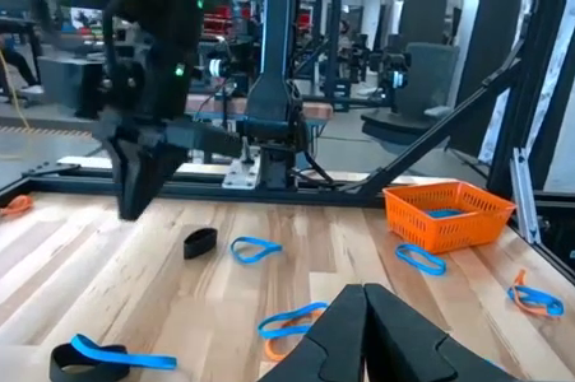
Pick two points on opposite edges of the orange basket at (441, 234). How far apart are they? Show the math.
Physical span ≈ 16.7 cm
Edges: (387, 222), (512, 212)
Span in pixels = √((512 − 387)² + (222 − 212)²) = 125 px
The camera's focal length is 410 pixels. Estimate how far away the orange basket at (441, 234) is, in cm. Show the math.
Depth = focal length × physical span / span in pixels = 410 × 16.7 / 125 = 54.8 cm
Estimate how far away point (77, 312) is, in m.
0.370
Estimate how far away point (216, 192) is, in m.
0.634
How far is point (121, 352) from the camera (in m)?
0.303
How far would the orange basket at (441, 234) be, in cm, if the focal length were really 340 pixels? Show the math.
Depth = focal length × physical span / span in pixels = 340 × 16.7 / 125 = 45.4 cm
